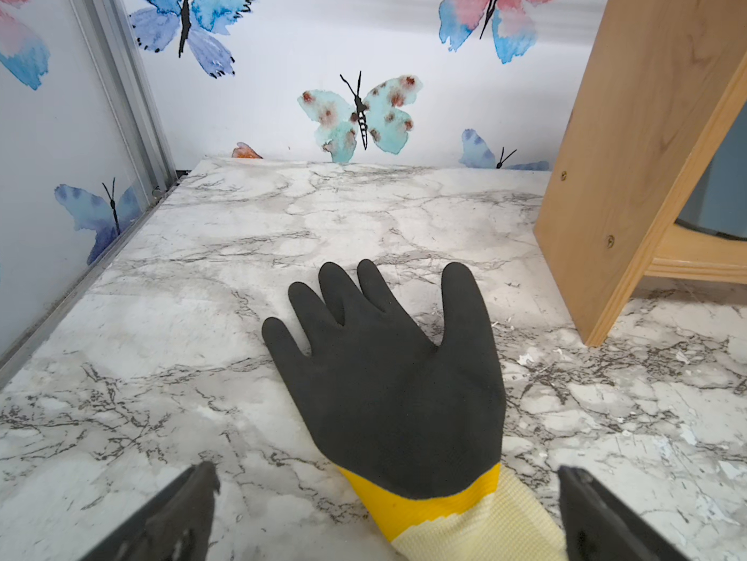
### With respect to the gripper, is the black glove at (401,403) located on the left or on the right?
Right

### The black glove at (401,403): still ahead of the fingertips after they advance 6 centimetres in the direction they face? (yes/no)
Yes

